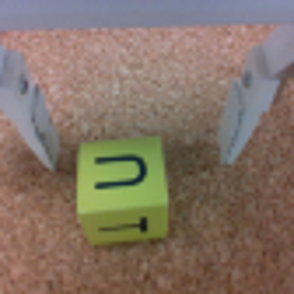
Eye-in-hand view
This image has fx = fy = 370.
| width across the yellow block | 0.034 metres |
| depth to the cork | 0.242 metres |
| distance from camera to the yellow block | 0.145 metres |
